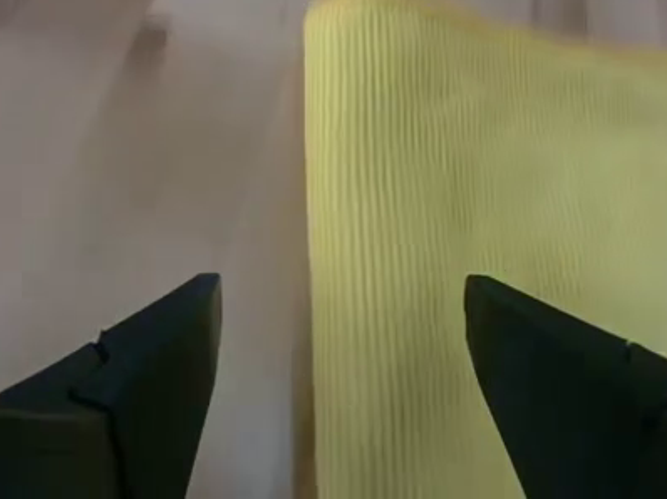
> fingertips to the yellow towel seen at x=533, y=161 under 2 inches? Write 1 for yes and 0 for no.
0
